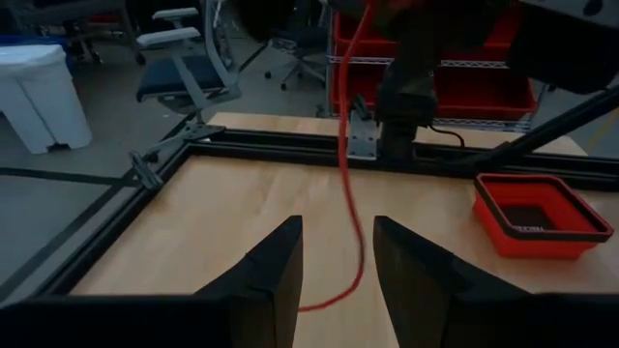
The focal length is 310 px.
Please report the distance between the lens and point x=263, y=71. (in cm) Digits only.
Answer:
332.3
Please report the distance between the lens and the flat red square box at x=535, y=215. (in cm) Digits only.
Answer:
42.3
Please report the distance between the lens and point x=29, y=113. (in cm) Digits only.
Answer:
188.0
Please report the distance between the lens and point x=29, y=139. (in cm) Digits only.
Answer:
197.1
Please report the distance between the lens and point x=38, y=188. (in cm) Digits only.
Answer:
172.6
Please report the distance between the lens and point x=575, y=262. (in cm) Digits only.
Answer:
36.9
